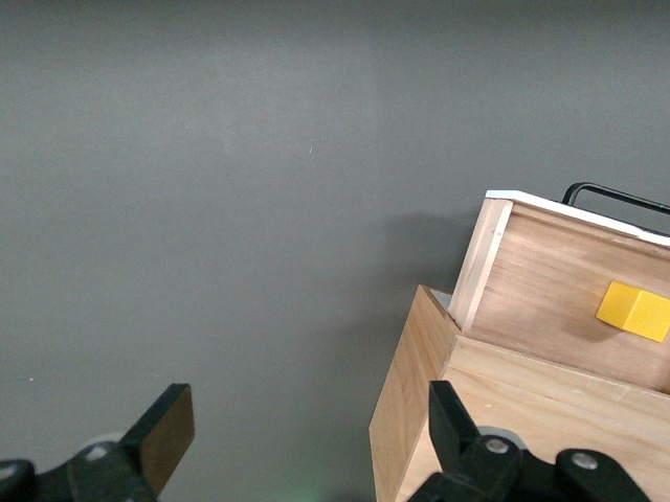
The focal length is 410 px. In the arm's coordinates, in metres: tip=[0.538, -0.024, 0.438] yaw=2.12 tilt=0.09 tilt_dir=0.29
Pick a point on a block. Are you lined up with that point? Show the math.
Block: at (635, 311)
Spot straight below the gripper: (338, 245)
Offset right in the image ≈ 0.331 m
Offset up in the image ≈ -0.053 m
Image right, in the arm's axes = (cos(yaw), sin(yaw)) = (cos(2.12), sin(2.12)) = (-0.522, 0.853)
Image up, in the arm's axes = (-sin(yaw), cos(yaw)) = (-0.853, -0.522)
Move = offset right * image right + offset up * image up = 0.331 * (-0.522, 0.853) + (-0.053) * (-0.853, -0.522) = (-0.128, 0.310) m
Target = tip + move = (0.538, -0.024) + (-0.128, 0.310) = (0.410, 0.286) m
Distance to move = sqrt((-0.128)^2 + 0.310^2) = 0.335 m
Lined up (within 0.02 m)? 0.335 >= 0.02, so no
